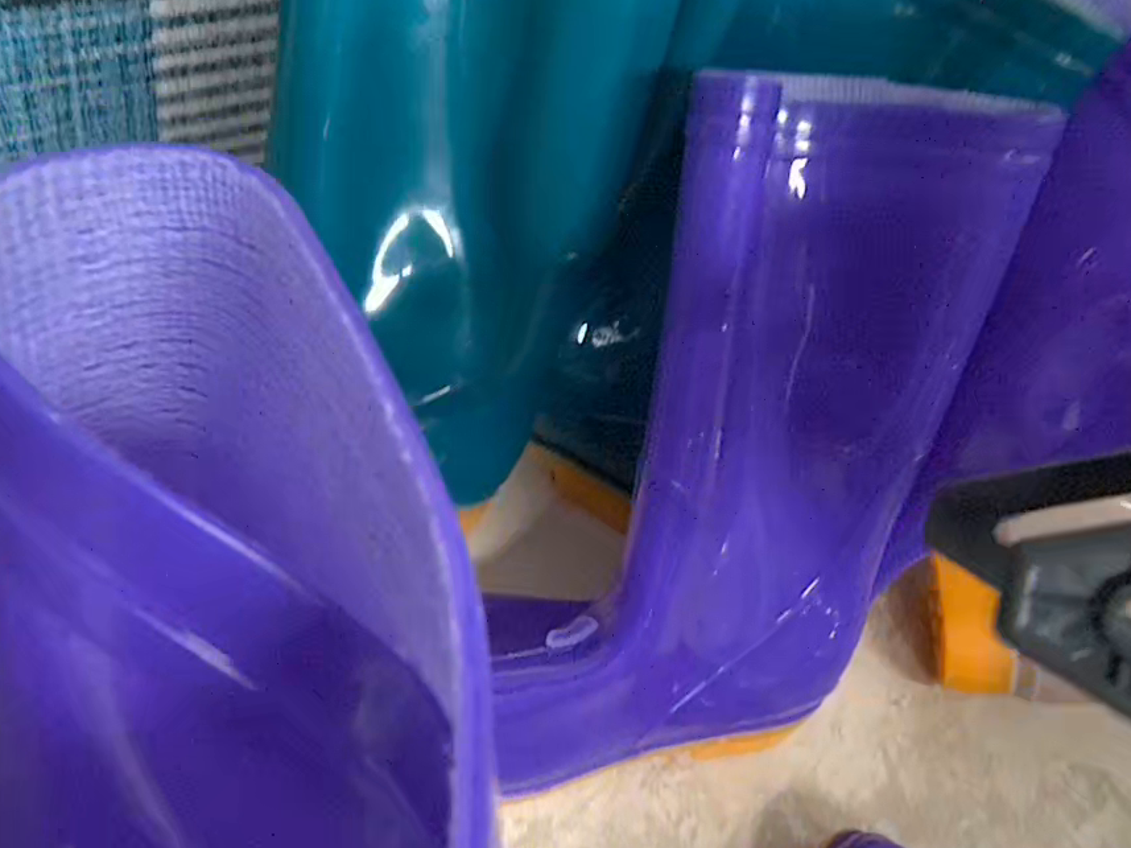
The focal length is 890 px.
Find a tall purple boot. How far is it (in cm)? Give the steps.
Location: (855, 189)
Edges: (625, 759), (887, 83)
Apparent size = √((887 - 625)² + (759 - 83)²) = 725 px
True size ≈ 25.0 cm
Distance from the camera = focal length × true size / apparent size = 890 × 25.0 / 725 = 30.7 cm
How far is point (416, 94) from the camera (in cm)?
30.8
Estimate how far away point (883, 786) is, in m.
0.44
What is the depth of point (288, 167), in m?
0.32
